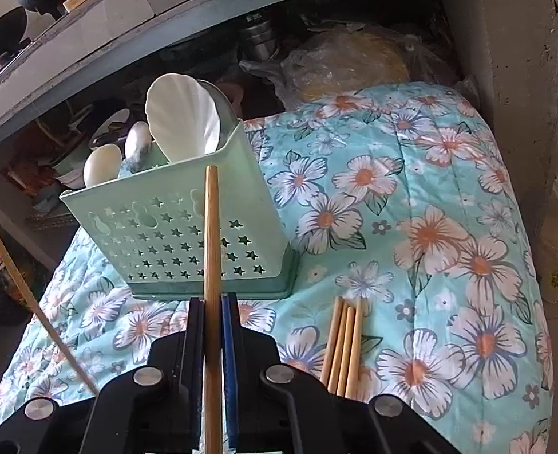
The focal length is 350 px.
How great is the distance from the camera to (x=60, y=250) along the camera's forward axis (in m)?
1.127

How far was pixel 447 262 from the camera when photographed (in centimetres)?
25.3

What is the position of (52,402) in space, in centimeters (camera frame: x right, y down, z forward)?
(-4.8, 4.0, 5.9)

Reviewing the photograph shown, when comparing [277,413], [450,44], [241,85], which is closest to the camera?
[277,413]

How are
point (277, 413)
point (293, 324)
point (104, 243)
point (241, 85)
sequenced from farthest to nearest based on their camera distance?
1. point (241, 85)
2. point (104, 243)
3. point (293, 324)
4. point (277, 413)

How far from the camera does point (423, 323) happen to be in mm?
236

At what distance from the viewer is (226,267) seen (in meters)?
0.299

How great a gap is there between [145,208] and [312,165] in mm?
200

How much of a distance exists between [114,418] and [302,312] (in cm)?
22.8

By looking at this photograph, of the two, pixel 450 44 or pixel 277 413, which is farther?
pixel 450 44

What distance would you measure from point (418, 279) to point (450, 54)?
52.5 cm

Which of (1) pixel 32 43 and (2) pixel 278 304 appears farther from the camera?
(1) pixel 32 43

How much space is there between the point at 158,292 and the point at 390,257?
0.764ft

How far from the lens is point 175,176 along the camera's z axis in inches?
9.44

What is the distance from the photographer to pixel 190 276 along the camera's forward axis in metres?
0.318

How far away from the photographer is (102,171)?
338 millimetres

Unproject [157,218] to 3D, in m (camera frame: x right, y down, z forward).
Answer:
(-0.098, -0.007, 0.274)

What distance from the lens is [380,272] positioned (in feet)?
0.911

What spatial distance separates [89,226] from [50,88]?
319 mm

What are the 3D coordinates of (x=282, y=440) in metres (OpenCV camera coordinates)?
(0.003, 0.046, 0.066)

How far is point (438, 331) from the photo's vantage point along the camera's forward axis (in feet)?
0.740

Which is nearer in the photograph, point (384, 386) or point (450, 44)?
point (384, 386)

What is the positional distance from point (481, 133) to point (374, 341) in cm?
27.0
